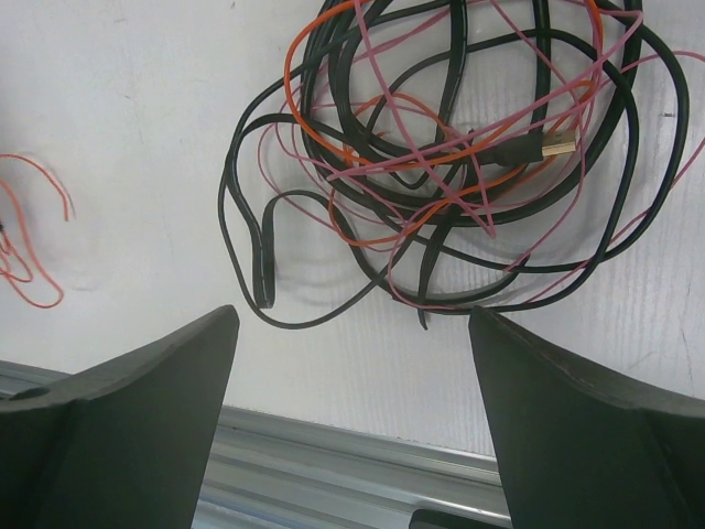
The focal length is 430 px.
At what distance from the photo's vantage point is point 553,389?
87 millimetres

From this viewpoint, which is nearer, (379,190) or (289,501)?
(379,190)

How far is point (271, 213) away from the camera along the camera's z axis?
25.8 centimetres

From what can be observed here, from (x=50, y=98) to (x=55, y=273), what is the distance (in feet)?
0.473

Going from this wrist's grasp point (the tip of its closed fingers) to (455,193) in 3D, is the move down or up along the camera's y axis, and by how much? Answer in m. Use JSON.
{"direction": "up", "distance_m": 0.053}

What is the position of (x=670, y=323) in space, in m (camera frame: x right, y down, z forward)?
(0.143, 0.024, 0.192)

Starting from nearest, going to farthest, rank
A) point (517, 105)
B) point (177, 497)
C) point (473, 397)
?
point (177, 497) → point (517, 105) → point (473, 397)

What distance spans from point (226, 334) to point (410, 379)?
146 mm

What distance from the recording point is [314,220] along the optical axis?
24.8 centimetres

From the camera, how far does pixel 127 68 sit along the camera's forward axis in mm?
270

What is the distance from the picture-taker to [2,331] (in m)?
0.428

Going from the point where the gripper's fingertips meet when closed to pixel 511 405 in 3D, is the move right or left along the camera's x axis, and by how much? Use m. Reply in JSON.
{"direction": "right", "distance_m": 0.042}

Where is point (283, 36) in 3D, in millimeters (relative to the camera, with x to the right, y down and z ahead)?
(-37, -122, 223)

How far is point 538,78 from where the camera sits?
0.183 m

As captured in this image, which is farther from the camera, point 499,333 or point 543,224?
point 543,224

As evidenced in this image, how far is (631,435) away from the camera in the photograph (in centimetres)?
6.2

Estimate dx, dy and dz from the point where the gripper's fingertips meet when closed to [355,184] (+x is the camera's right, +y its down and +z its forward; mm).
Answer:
(2, -61, 70)

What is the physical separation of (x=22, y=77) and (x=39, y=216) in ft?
0.345

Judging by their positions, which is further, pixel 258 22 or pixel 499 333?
pixel 258 22

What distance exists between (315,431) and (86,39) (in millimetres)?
302

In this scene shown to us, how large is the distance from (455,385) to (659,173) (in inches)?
5.64

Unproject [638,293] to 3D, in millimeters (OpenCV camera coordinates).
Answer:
(129, 11, 193)

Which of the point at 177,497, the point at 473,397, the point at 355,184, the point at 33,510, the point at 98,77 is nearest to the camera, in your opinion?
the point at 33,510

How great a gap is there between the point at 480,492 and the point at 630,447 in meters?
0.233

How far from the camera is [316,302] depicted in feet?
0.871

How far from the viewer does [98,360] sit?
1.237ft

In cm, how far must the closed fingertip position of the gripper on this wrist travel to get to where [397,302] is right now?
9.8
